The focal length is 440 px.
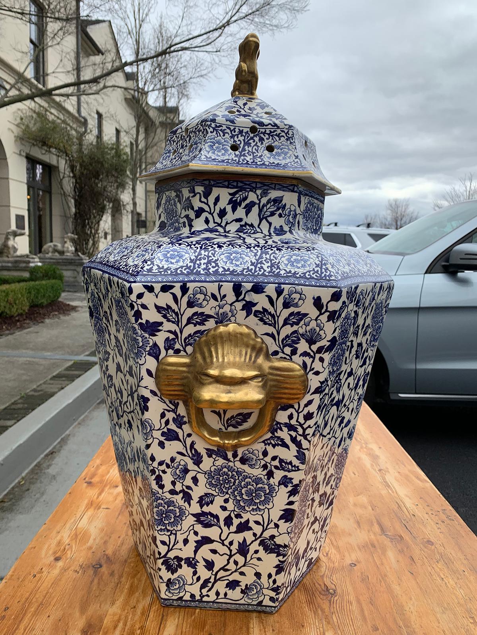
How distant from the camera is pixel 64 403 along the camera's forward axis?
107 inches

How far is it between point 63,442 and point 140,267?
2.19 m

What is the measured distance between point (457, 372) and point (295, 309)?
2201 mm

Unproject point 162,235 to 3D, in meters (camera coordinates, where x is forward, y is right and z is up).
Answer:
(0.84, -0.15, 0.16)

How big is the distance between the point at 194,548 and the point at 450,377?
2.15m

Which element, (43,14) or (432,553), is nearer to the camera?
(432,553)

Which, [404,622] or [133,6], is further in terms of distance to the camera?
[133,6]

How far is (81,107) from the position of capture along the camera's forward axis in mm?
12414

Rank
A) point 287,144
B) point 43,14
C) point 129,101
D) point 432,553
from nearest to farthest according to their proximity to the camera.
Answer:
point 287,144 < point 432,553 < point 43,14 < point 129,101

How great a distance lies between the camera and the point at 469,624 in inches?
33.0

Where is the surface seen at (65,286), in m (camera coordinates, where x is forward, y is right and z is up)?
(9.62, -3.83, 0.68)

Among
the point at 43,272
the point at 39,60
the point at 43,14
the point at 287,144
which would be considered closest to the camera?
the point at 287,144

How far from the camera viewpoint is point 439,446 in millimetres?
2846

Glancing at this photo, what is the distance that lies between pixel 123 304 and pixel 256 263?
22cm

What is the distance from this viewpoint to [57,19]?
371 cm

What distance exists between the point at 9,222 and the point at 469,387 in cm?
919

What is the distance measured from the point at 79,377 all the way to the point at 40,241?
8.99 meters

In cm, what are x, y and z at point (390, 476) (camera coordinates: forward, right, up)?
(142, 50, -52)

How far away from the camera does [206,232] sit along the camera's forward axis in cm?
78

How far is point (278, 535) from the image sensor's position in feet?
2.64

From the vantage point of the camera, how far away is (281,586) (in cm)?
86

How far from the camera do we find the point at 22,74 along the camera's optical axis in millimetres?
4785

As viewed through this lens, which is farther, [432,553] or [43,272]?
[43,272]
